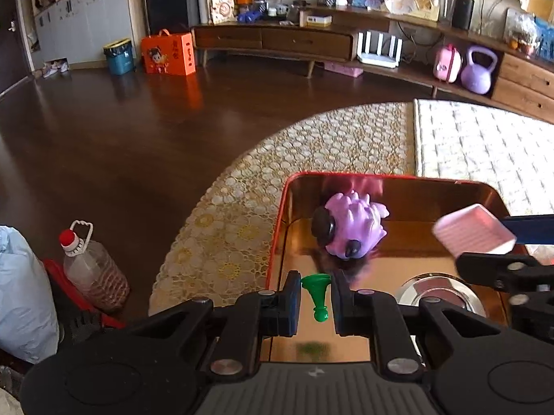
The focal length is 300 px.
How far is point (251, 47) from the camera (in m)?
1.72
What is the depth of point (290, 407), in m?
0.05
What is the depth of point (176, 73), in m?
1.85
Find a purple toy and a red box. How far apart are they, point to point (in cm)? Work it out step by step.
Purple toy: at (348, 227), depth ≈ 21.3 cm
Red box: at (167, 53), depth ≈ 176.7 cm
Gap in the image plane ≈ 154.5 cm
Depth gap = 176.7 - 21.3 = 155.4 cm
Straight-line distance = √(gap in the image plane² + depth gap²) = √(154.5² + 155.4²) = 219.1 cm
